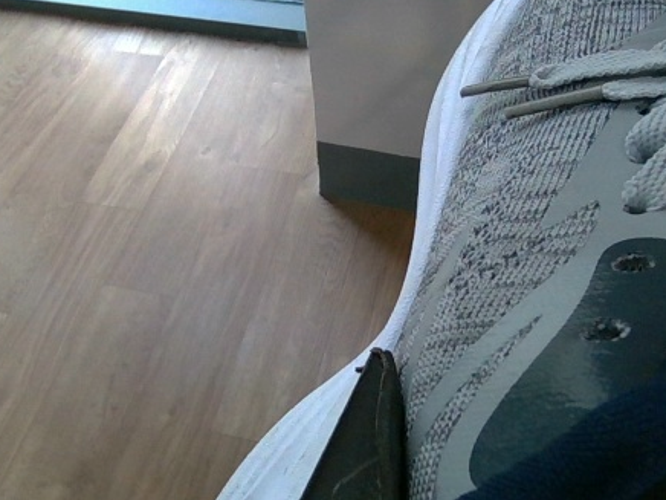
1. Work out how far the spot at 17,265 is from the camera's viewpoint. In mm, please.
approx. 856 mm
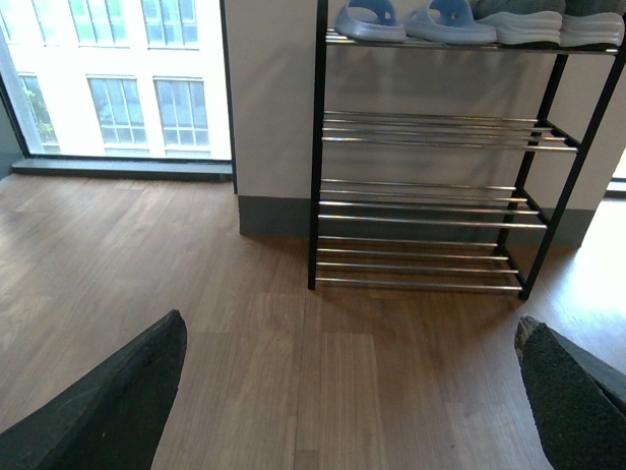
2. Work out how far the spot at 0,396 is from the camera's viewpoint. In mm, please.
approx. 678 mm
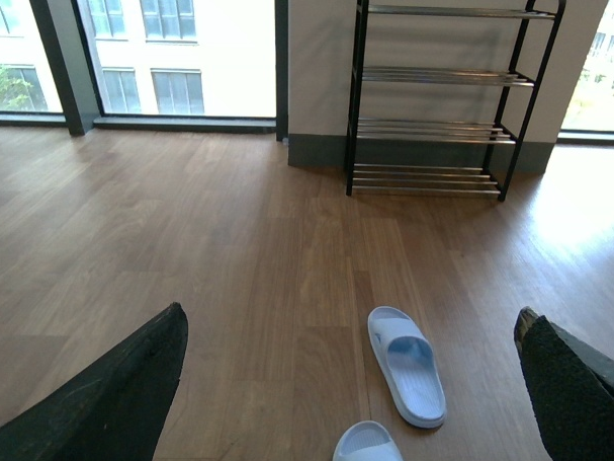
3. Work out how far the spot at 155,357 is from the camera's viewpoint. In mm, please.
approx. 83 mm
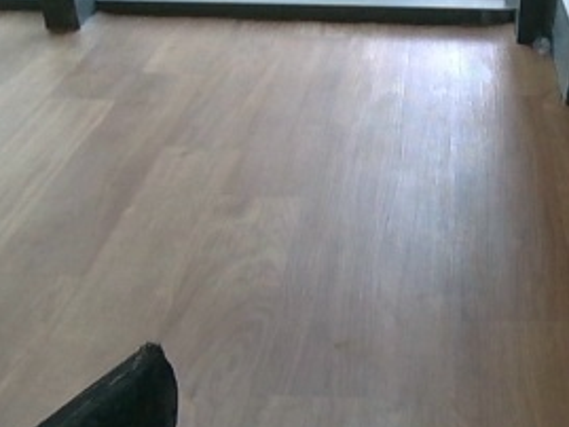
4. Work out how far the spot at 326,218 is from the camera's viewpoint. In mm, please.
approx. 1042 mm
